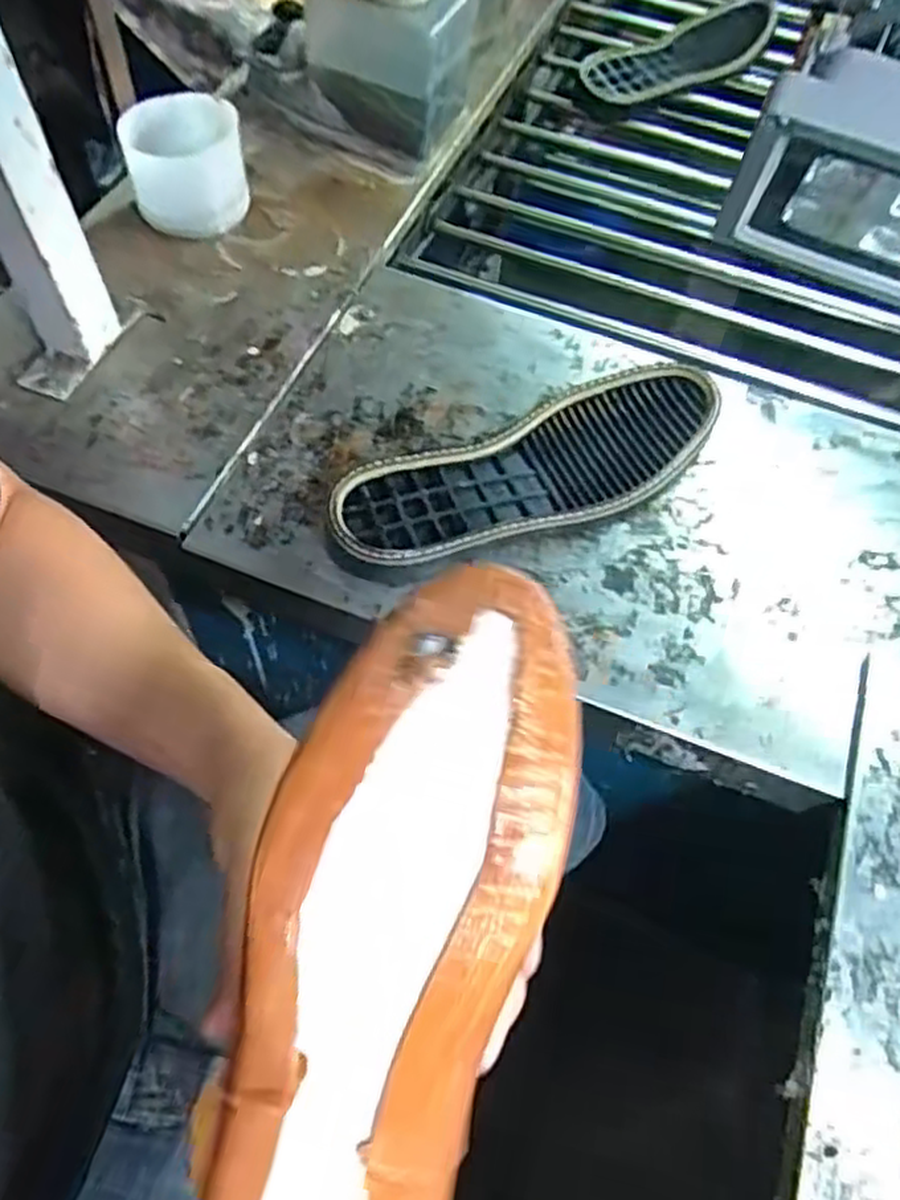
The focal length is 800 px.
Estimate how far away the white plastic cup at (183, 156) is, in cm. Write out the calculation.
Endpoints: (184, 91), (183, 238)
Actual size ~ 11.6 cm
Size in the image = sqrt((184 - 183)**2 + (238 - 91)**2) = 147 px
Depth = focal length * actual size / size in the image = 800 * 11.6 / 147 = 63.1 cm
